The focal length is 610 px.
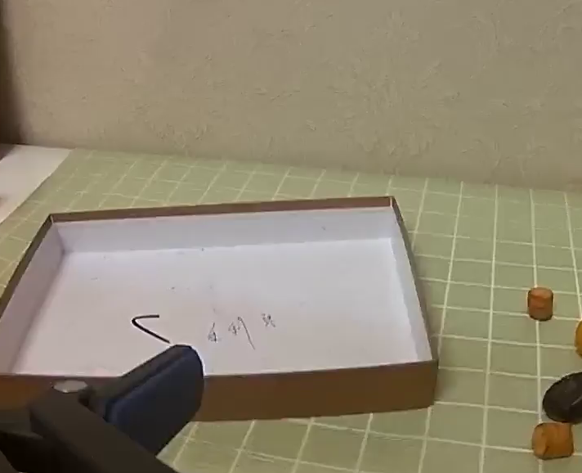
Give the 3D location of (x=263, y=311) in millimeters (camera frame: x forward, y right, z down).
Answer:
(489, -23, 60)

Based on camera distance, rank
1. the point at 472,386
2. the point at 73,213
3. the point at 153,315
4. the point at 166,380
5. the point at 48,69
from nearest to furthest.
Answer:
the point at 166,380 < the point at 472,386 < the point at 153,315 < the point at 73,213 < the point at 48,69

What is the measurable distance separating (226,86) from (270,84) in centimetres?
5.4

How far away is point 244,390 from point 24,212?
409 millimetres

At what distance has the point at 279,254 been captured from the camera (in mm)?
554

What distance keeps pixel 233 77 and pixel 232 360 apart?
36.6cm

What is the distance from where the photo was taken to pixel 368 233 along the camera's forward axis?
556 mm

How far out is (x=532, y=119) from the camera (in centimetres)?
60.8

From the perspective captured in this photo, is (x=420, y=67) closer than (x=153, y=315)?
No

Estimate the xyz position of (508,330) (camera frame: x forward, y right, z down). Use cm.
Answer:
(45.0, 16.8, 7.5)

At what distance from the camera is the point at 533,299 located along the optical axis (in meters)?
0.45

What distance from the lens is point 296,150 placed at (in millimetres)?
714

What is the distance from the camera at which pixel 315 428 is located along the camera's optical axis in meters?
0.39

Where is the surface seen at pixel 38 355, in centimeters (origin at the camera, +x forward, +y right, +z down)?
(46.0, -20.9, 9.6)

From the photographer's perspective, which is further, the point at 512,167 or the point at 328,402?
the point at 512,167

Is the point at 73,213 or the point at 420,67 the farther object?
the point at 420,67

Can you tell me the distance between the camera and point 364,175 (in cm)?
67.8

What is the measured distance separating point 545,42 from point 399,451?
43.3 centimetres

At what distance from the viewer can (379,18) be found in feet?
1.97

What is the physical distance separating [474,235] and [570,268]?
0.10 m

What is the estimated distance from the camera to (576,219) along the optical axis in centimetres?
56.7

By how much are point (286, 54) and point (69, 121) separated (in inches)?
13.08

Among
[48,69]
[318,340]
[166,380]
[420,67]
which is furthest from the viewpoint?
[48,69]
